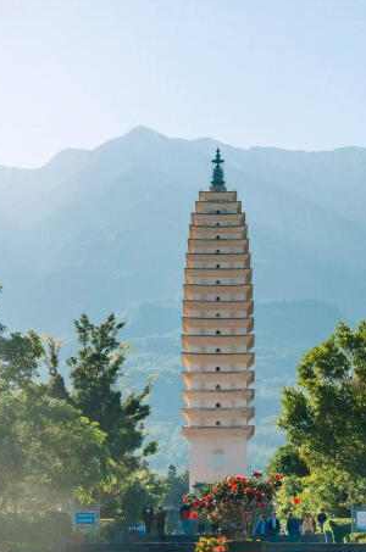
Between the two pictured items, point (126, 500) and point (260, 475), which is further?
point (126, 500)

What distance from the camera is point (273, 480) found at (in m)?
22.7

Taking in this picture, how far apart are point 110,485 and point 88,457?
14.3 meters

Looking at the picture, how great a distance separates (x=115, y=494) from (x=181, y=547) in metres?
33.0

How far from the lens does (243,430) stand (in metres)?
78.4

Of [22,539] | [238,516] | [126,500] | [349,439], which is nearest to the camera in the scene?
[238,516]

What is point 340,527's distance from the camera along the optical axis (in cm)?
4272

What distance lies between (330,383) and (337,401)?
1.36 meters

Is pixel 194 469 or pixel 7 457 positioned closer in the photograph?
pixel 7 457

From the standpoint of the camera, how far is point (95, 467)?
140ft

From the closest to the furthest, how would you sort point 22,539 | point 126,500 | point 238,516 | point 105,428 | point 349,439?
point 238,516 → point 22,539 → point 349,439 → point 105,428 → point 126,500

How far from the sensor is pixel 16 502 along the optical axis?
1800 inches

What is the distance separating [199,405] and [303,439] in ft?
106

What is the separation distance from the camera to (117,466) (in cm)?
5603

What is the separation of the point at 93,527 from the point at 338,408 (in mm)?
13347

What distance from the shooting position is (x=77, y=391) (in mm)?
58553

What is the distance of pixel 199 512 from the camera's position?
23.6m

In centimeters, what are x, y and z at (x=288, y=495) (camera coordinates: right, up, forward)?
(742, -1545, 6940)

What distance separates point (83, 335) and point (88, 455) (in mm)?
17161

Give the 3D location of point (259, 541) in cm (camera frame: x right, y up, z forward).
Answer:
(166, -578, 2144)

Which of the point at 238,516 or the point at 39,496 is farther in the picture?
the point at 39,496

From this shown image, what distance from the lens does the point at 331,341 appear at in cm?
4826

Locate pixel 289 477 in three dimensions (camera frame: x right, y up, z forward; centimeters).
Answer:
(800, -1510, 7403)
